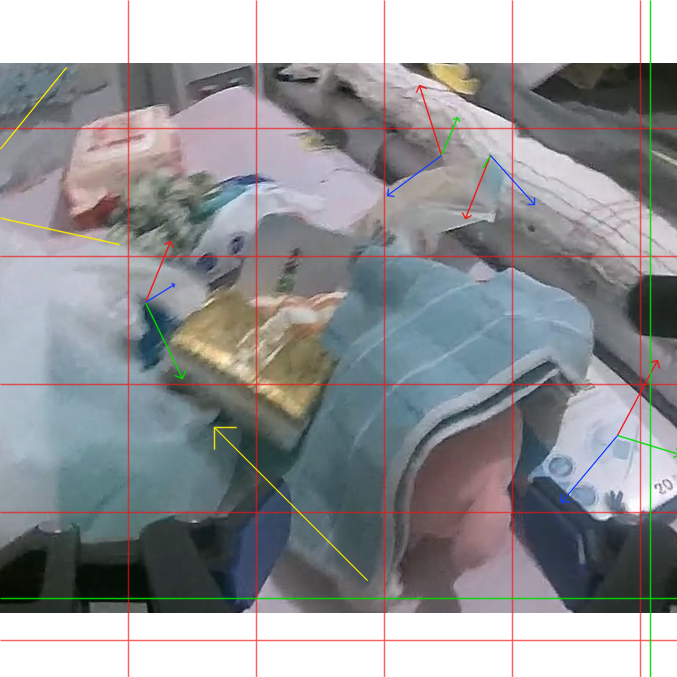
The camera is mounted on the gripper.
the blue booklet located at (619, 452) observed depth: 26.0 centimetres
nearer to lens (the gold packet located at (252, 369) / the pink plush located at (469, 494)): The pink plush
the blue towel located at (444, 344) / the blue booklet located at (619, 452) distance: 10.3 centimetres
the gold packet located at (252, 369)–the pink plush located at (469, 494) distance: 11.2 centimetres
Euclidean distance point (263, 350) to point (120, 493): 9.4 centimetres
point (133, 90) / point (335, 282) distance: 156.4 centimetres
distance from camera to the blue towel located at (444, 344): 23.7 centimetres
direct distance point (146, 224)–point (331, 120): 29.5 centimetres
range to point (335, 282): 38.7 centimetres
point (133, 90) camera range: 165.3 centimetres
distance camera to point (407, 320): 25.8 centimetres
